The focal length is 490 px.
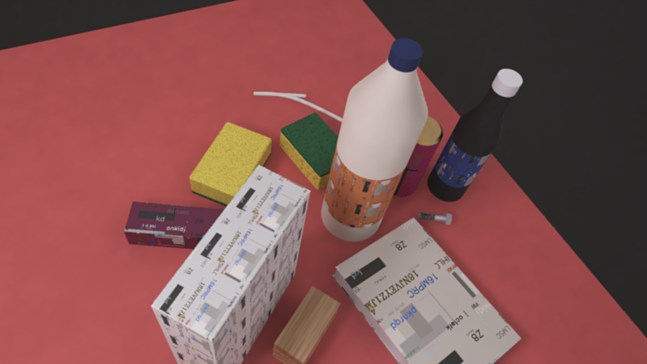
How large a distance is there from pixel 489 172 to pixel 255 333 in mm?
455

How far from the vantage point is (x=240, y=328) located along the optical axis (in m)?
0.480

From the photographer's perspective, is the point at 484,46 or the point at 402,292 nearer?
the point at 402,292

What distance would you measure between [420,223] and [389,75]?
0.308 m

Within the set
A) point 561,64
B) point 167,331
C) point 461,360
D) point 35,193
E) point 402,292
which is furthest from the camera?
point 561,64

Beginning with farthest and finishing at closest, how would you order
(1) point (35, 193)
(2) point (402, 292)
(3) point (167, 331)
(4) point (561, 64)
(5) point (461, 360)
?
(4) point (561, 64), (1) point (35, 193), (2) point (402, 292), (5) point (461, 360), (3) point (167, 331)

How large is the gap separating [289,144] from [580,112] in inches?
57.96

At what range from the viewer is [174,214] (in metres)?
0.646

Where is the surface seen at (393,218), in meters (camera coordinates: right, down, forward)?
(0.104, 0.054, 0.726)

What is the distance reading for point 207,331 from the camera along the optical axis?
398 mm

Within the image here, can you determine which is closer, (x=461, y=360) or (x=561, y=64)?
(x=461, y=360)

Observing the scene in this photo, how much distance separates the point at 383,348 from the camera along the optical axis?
61.7cm

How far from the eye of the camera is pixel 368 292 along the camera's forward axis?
62.7 centimetres

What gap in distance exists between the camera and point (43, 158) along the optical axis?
70.9 cm

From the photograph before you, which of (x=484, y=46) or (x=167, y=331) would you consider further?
(x=484, y=46)

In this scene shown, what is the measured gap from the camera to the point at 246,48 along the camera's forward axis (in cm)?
89.0

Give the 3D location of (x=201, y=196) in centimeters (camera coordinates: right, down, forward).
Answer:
(-17.4, 2.1, 70.5)

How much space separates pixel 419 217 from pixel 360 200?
0.499 ft

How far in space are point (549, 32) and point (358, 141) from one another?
73.57 inches

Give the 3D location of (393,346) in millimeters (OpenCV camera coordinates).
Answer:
(85, 201, 603)

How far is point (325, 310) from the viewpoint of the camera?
22.90 inches

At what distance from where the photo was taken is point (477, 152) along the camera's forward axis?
654mm

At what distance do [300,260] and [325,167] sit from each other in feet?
0.456
